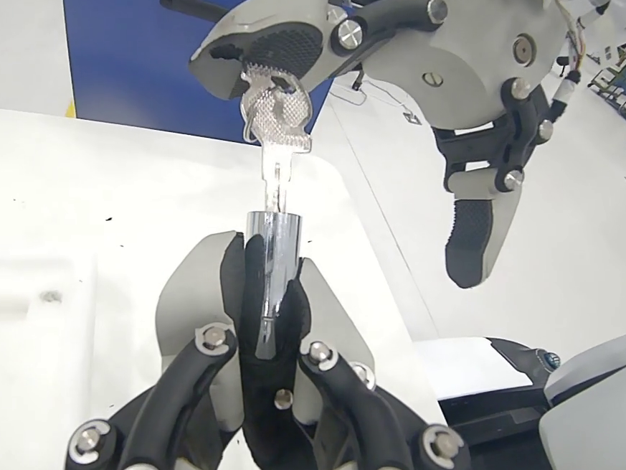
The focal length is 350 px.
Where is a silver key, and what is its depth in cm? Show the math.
Pixel: (276, 107)
Edges: (276, 70), (276, 211)
Span in pixels = 211 − 70 = 141 px
True span ≈ 4.9 cm
Depth = focal length × true span / span in pixels = 350 × 4.9 / 141 = 12.2 cm
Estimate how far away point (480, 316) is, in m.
1.45
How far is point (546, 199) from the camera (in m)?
2.34
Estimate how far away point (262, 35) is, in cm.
9.8
